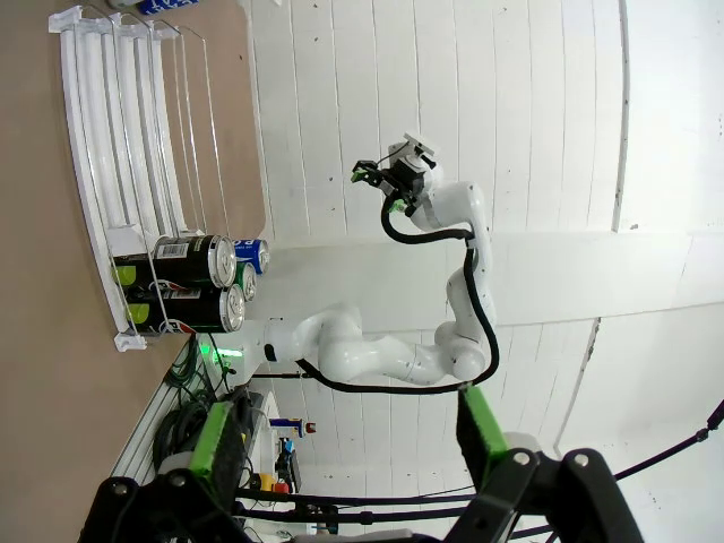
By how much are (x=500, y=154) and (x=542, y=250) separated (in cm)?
58.0

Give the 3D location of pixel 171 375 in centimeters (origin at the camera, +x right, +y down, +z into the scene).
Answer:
(-40.1, 21.1, 79.2)

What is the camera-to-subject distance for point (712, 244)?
2.053 meters

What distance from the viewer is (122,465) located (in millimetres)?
578

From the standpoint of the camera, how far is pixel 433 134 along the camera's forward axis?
1.870 metres

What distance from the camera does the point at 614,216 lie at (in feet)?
6.665

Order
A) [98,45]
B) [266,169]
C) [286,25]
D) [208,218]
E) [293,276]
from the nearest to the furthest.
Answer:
[98,45], [208,218], [286,25], [266,169], [293,276]

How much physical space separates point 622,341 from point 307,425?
2.296m

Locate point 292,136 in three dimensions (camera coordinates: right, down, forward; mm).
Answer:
(-324, -672, 1876)

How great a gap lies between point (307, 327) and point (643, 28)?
2.360m

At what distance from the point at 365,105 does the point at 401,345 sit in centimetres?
127.3

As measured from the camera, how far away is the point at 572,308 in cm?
220.9

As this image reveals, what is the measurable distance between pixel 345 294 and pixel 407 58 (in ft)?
4.104

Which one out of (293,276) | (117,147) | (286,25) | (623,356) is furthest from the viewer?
(623,356)

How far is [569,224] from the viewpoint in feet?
6.700

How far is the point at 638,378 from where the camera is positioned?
2569 millimetres

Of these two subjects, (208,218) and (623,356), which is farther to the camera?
(623,356)

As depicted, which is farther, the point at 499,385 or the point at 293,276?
the point at 499,385

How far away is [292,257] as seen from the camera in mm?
2122

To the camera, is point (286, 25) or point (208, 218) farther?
point (286, 25)

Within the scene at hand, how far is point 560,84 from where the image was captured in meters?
1.753

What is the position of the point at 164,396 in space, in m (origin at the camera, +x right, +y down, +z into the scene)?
(-0.407, 0.252, 0.764)

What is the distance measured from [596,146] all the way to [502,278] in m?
0.910
